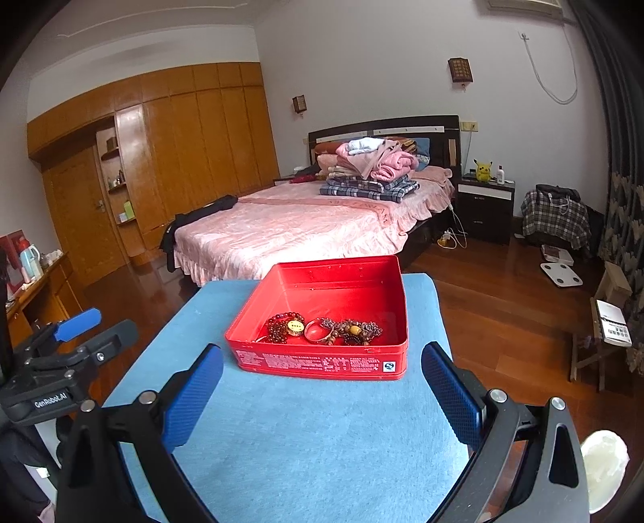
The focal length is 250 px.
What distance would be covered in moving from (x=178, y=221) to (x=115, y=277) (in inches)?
76.53

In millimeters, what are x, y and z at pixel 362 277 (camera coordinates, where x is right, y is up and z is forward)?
(80, -6, 483)

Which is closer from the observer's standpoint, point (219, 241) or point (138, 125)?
point (219, 241)

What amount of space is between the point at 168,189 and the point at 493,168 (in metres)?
3.543

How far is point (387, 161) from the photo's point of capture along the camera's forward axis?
124.9cm

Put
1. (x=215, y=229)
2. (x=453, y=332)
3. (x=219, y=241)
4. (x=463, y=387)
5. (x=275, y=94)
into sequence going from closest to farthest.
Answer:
(x=463, y=387) → (x=453, y=332) → (x=219, y=241) → (x=215, y=229) → (x=275, y=94)

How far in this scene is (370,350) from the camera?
0.879 ft

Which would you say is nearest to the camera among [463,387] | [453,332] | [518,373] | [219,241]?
[463,387]

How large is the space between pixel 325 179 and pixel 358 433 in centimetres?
238.5

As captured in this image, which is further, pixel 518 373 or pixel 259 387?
pixel 518 373

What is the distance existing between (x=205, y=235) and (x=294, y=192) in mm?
936

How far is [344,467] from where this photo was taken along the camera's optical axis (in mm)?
201

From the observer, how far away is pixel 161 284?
210.4cm

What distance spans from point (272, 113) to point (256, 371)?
13.033 ft

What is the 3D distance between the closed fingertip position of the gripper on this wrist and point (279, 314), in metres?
0.331

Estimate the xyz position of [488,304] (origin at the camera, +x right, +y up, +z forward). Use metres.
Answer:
(0.866, -0.159, 1.074)

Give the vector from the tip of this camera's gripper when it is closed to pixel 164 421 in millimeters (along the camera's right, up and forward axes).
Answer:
(-53, -12, -71)

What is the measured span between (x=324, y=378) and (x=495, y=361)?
86.5 centimetres

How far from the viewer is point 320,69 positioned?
90.30 inches

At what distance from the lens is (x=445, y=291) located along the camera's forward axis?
124.5 centimetres

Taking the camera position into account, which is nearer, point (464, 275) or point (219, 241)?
point (219, 241)

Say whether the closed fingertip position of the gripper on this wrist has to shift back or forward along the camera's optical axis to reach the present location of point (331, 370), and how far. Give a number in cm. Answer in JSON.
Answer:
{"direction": "forward", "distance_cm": 17.2}

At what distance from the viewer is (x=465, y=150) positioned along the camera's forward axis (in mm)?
1770

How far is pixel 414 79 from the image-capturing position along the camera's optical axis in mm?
1714

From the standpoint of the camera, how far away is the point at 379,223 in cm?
120.5

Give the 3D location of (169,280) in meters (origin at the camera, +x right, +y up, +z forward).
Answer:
(-1.544, -0.060, 2.170)

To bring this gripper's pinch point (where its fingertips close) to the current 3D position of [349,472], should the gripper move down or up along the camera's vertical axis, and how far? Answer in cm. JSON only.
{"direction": "down", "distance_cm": 16.9}
